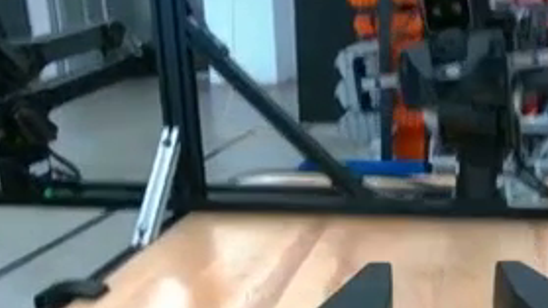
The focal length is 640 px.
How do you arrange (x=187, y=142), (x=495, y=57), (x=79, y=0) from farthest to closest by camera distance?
(x=79, y=0)
(x=187, y=142)
(x=495, y=57)

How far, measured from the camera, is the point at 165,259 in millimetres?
677

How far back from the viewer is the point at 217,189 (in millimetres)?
860

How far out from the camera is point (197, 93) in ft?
2.635

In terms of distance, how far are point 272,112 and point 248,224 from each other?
13.6 centimetres

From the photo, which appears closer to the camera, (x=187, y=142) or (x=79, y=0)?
(x=187, y=142)

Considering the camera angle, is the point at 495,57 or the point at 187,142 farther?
the point at 187,142

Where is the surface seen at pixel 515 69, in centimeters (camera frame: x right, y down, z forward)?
(21.3, -7.5, 53.9)

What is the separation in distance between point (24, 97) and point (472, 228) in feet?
1.924

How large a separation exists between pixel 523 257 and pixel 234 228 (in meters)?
0.329

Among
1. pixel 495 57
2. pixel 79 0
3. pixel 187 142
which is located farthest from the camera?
pixel 79 0

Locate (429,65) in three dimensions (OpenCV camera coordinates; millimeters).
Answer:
(136, -77, 543)

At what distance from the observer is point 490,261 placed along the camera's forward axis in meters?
0.607

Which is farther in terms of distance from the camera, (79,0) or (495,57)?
(79,0)

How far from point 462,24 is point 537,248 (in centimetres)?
24.9

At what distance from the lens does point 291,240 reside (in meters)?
0.705

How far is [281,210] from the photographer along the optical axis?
31.16 inches

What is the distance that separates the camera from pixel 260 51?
5.021 meters

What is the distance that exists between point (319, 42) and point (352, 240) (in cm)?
350.5

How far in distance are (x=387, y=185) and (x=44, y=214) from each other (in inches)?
17.92

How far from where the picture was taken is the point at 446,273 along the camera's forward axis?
58.6cm

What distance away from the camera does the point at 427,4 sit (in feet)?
1.850

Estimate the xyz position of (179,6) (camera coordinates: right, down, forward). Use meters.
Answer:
(-0.105, -0.171, 0.777)
